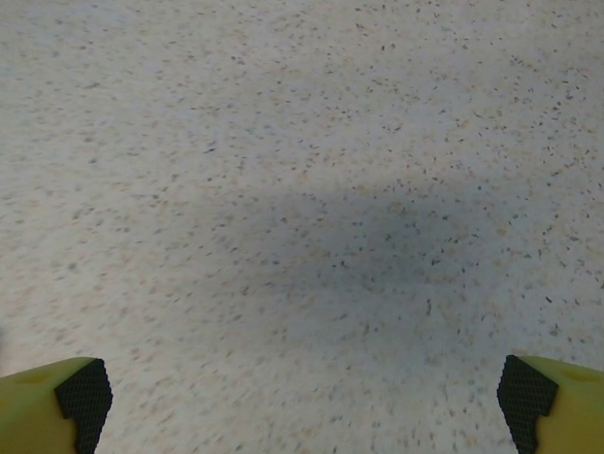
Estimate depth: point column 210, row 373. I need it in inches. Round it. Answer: About 8 in.
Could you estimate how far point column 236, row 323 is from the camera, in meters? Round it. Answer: About 0.20 m.
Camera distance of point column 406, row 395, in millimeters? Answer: About 185 mm.
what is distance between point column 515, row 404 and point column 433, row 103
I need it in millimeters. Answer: About 198 mm.
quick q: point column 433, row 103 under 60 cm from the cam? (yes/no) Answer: Yes.
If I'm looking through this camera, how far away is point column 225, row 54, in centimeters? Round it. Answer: About 27 cm.
